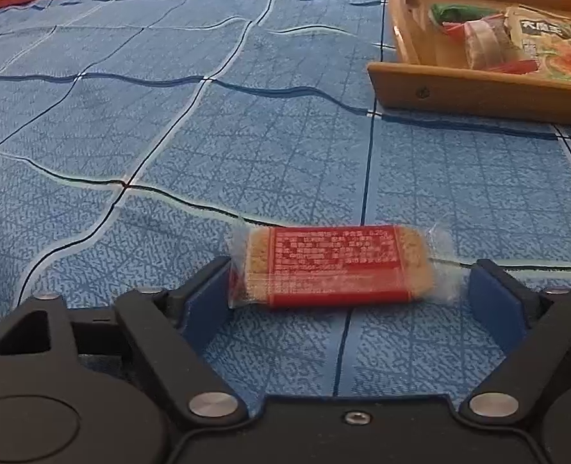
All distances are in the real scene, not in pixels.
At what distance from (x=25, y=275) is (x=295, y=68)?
0.677 ft

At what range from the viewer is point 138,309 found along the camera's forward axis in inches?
3.79

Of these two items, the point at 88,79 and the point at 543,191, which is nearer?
the point at 543,191

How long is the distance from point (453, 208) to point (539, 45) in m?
0.192

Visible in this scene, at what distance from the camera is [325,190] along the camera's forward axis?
0.671 feet

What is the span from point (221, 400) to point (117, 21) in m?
0.436

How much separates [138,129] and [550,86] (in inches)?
9.07

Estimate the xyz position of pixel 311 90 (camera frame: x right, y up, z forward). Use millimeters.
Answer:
(14, 82, 270)

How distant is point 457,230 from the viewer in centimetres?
18.2

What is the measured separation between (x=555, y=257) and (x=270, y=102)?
173 mm

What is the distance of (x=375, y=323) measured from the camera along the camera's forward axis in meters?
0.152

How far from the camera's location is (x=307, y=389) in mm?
135

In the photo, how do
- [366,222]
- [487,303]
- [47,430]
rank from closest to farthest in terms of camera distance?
[47,430], [487,303], [366,222]

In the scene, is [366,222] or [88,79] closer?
[366,222]

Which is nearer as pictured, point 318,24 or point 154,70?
point 154,70

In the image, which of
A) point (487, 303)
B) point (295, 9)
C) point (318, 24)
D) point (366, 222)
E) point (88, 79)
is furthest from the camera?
point (295, 9)

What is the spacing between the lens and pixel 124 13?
43.3 cm

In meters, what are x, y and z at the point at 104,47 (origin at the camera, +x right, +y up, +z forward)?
(-0.156, 0.146, 0.358)

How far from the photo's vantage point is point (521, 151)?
0.221m

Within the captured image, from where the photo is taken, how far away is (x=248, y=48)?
0.322 meters

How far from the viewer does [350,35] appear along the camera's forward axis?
0.337 meters

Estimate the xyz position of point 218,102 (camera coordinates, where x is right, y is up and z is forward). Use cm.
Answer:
(-4.0, 7.3, 26.7)

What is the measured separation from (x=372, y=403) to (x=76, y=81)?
12.68 inches
